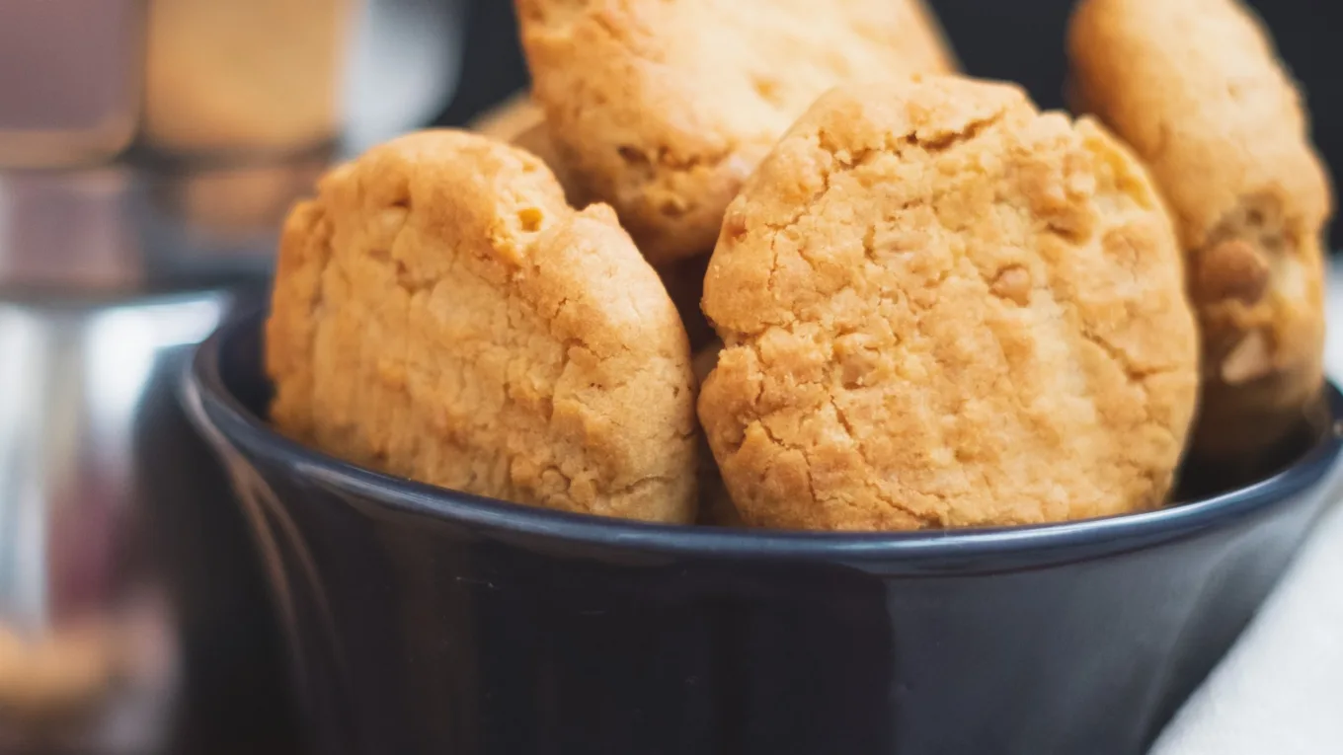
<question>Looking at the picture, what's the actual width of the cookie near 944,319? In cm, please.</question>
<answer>Approximately 5.6 cm</answer>
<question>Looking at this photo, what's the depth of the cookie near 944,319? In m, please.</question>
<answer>Approximately 0.227 m</answer>
